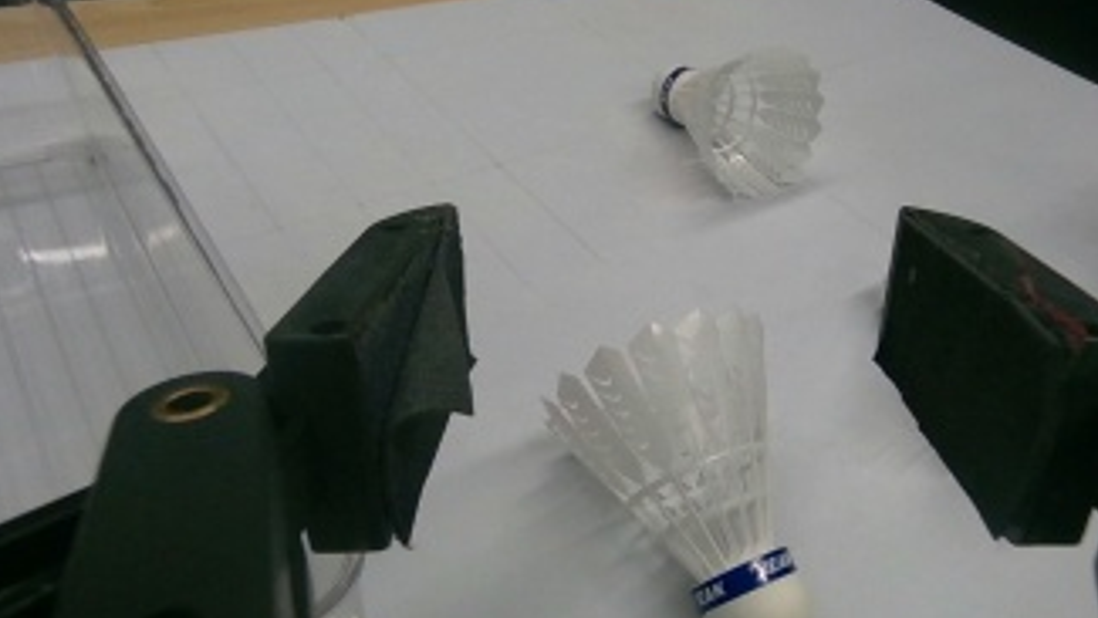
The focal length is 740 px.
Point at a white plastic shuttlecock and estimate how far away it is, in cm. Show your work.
Position in the image: (744, 106)
Edge pixels: (729, 61), (758, 193)
Span in the image = √((758 - 729)² + (193 - 61)²) = 135 px
Physical span ≈ 5.8 cm
Distance = focal length × physical span / span in the image = 740 × 5.8 / 135 = 31.8 cm
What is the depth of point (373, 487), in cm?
7.8
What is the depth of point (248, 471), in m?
0.063
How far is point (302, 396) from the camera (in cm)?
7.3
